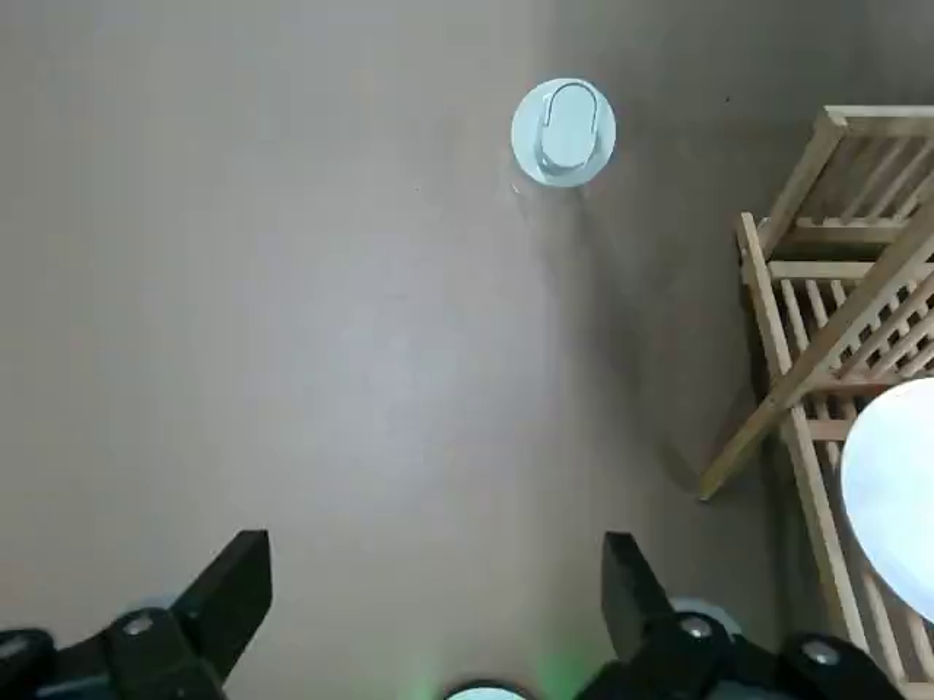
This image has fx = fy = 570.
[INFO] remaining stroke from the fingertips to the round pale plate at column 886, row 473: 256 mm.
[INFO] the round pale plate at column 886, row 473 left/right from fingers: Right by 311 mm.
